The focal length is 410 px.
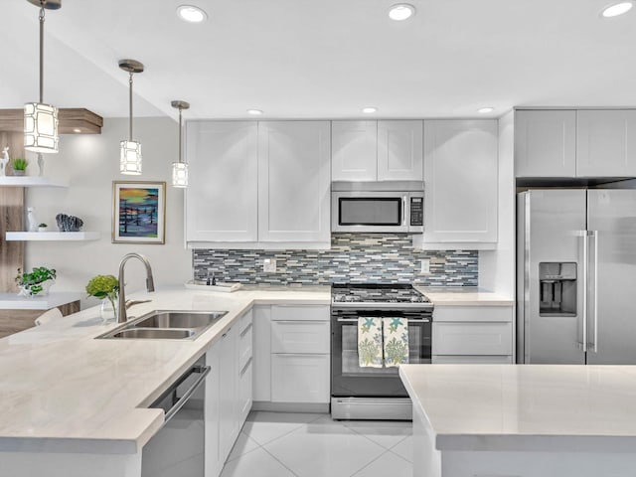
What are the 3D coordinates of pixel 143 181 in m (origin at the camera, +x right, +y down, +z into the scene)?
(-1.59, -0.52, 3.72)

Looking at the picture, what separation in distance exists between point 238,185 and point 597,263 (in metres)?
2.67

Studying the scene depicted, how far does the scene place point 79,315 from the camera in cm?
233

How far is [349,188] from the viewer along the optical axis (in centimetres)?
328

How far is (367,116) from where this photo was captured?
3242mm

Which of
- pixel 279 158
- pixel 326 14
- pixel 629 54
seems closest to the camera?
pixel 326 14

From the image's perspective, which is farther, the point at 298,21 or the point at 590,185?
the point at 590,185

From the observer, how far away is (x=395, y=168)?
330 cm

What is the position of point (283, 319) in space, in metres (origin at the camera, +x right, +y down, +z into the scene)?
(-0.25, 0.60, 3.01)

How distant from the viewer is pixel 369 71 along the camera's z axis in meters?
2.30

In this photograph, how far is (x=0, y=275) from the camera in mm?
3789

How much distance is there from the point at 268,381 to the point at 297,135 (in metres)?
1.93

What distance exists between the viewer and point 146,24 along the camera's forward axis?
1.78m

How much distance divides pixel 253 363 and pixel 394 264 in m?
1.49

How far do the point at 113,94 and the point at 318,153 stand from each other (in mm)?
1670

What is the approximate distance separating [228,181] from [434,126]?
1.73 m

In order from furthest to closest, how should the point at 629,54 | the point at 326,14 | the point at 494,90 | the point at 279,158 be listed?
the point at 279,158 > the point at 494,90 > the point at 629,54 > the point at 326,14

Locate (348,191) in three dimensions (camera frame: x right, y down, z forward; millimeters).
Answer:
(244, -380, 3283)

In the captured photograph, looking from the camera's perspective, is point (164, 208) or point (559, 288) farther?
point (164, 208)

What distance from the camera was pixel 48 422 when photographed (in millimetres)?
1037

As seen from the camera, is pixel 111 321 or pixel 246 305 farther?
pixel 246 305

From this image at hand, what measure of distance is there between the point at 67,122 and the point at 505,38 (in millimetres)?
3473

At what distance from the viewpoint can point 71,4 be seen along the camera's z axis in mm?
1632
